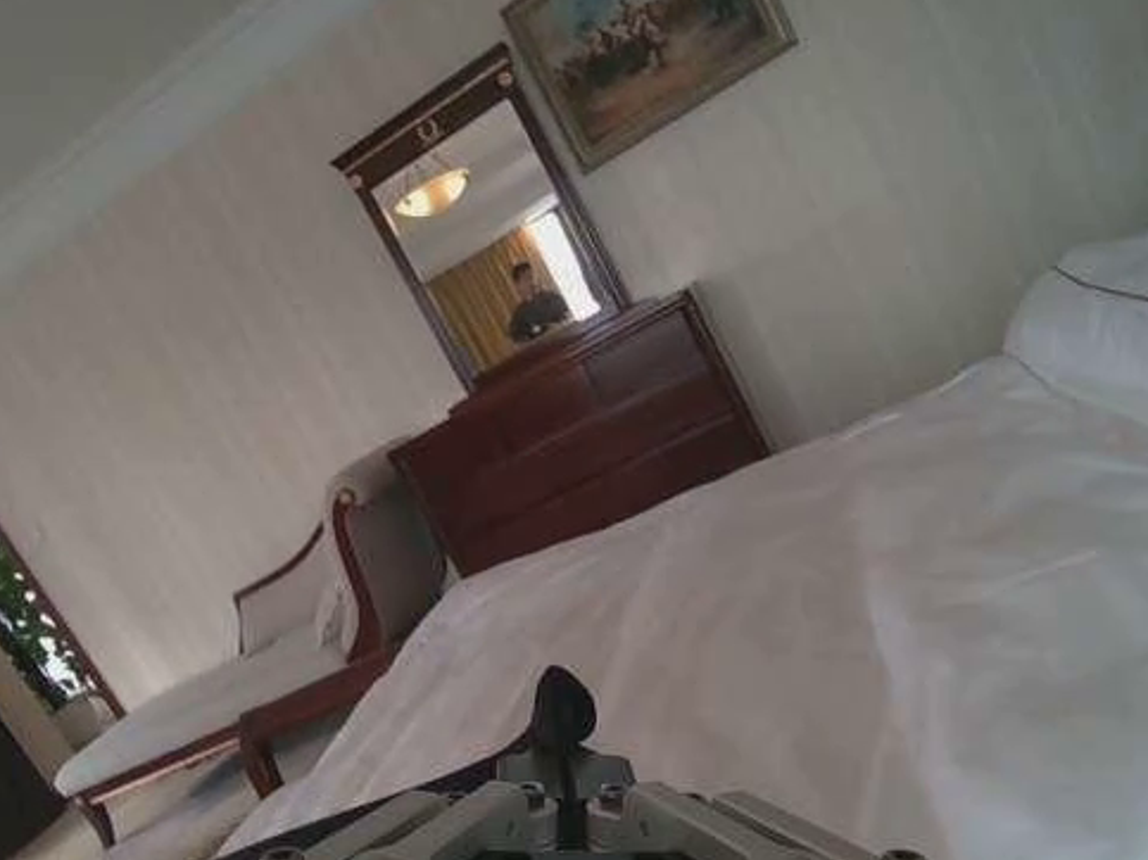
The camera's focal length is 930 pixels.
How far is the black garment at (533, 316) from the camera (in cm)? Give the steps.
Actual size ≈ 22.7 cm
Edge pixels: (509, 330), (563, 301)
Size in pixels = √((563 - 509)² + (330 - 301)²) = 61 px
Depth = focal length · actual size / size in pixels = 930 · 22.7 / 61 = 346.1 cm
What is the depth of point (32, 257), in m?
3.854
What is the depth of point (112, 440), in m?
4.042
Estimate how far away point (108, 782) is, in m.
3.693
